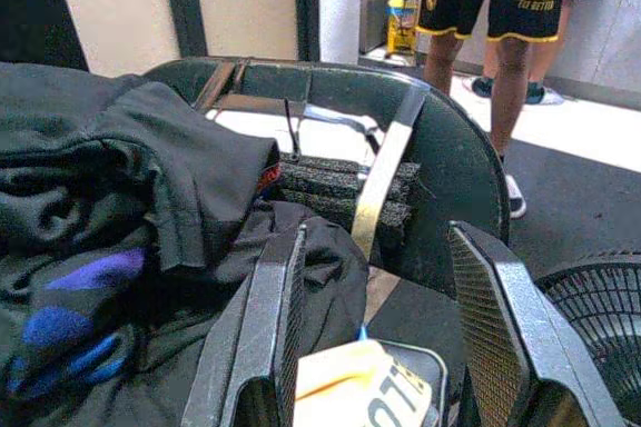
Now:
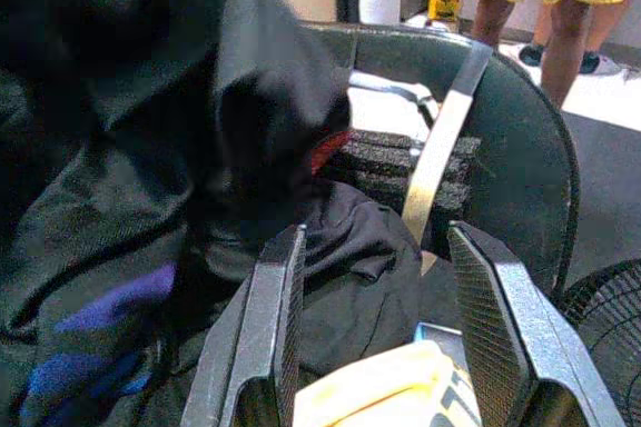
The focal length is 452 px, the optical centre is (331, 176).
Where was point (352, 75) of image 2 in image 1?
[306, 108]
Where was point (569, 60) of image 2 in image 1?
[515, 92]
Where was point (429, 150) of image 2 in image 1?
[374, 174]
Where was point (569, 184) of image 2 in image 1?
[499, 203]
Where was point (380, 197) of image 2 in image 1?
[330, 217]
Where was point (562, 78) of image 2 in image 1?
[509, 108]
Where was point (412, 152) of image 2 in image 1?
[359, 177]
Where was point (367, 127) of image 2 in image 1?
[319, 154]
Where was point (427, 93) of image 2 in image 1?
[374, 124]
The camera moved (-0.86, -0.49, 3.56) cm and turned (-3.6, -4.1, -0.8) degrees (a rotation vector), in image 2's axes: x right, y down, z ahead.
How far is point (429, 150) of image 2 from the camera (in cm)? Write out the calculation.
In image 1: (374, 174)
Lens distortion: small
Without the rotation = (374, 174) rotated by (3.6, 4.1, 0.8) degrees = (407, 146)
Disparity in x = 407 - 429 = -22 px
Pixels from centre = 407 - 331 = 76 px
Depth = (focal length * move right - pixels from centre * move ahead) / disparity = (452 * (-0.86) - 76 * 3.56) / (-22) = (-388.72 - 270.56) / (-22) = -659.28 / (-22) = 30.0 cm
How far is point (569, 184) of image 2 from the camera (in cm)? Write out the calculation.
In image 1: (499, 203)
Lens distortion: small
Without the rotation = (499, 203) rotated by (3.6, 4.1, 0.8) degrees = (536, 178)
Disparity in x = 536 - 569 = -33 px
Pixels from centre = 536 - 331 = 205 px
Depth = (focal length * move right - pixels from centre * move ahead) / disparity = (452 * (-0.86) - 205 * 3.56) / (-33) = (-388.72 - 729.8) / (-33) = -1118.52 / (-33) = 33.9 cm
